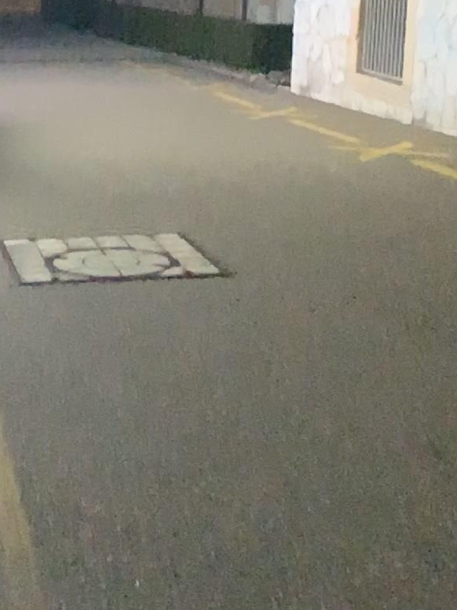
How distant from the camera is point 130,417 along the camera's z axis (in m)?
4.41

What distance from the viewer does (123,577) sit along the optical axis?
3.32 meters

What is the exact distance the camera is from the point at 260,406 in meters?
4.55

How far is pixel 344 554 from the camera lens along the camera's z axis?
3.48 meters

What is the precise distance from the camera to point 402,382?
4805 mm
